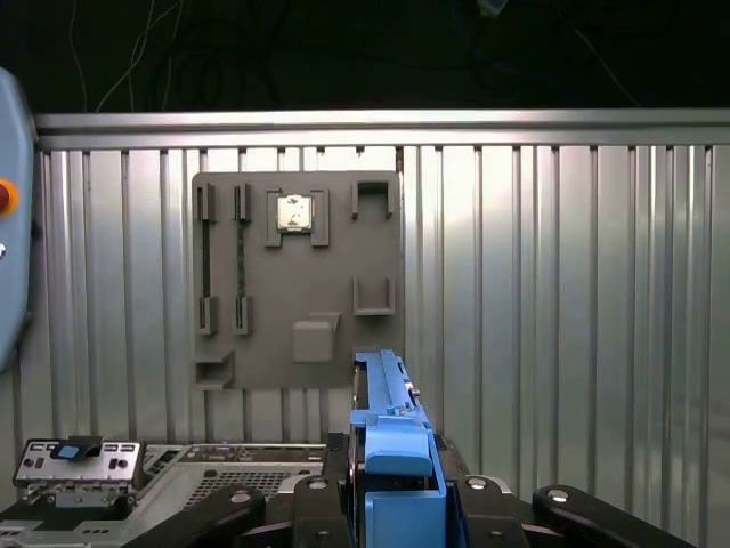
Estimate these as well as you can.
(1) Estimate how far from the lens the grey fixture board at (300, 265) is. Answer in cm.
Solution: Estimated at 45 cm.
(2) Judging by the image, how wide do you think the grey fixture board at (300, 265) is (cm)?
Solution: That'd be about 20 cm.
